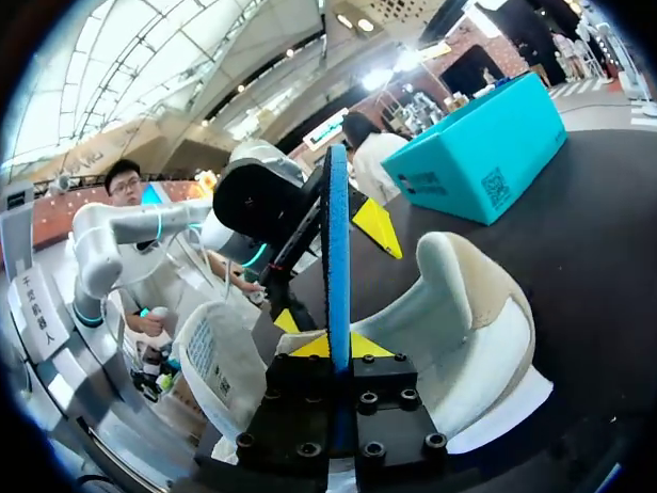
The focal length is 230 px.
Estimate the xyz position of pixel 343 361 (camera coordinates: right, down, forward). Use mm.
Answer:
(6, 45, 80)

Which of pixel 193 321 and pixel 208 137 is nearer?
pixel 193 321

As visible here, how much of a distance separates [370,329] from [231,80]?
248.01 inches

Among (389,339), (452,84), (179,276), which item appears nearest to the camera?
(389,339)

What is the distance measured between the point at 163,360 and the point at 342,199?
2.351m

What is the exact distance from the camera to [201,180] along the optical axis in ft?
15.261

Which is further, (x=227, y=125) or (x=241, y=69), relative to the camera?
(x=227, y=125)

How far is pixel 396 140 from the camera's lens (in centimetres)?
104.7

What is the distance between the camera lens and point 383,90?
5.036m

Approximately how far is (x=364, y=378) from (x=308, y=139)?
23.905 feet

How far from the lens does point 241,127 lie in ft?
18.903

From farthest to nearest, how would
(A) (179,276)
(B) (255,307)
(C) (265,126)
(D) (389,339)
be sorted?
(C) (265,126) > (B) (255,307) > (A) (179,276) > (D) (389,339)

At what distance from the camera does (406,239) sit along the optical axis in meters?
0.422

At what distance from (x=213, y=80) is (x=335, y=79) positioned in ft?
11.264

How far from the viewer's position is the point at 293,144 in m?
6.621

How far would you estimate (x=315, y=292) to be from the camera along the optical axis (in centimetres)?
56.4

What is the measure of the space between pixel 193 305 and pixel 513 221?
93.6cm

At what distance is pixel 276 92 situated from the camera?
17.693 feet

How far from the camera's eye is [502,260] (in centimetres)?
18.6

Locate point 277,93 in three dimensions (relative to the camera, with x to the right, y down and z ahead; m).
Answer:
(-1.577, -4.547, 5.453)

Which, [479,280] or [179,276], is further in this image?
[179,276]

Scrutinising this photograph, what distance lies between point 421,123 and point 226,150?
5526 mm

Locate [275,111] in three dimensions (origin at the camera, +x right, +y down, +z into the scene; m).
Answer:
(-1.639, -4.044, 5.759)
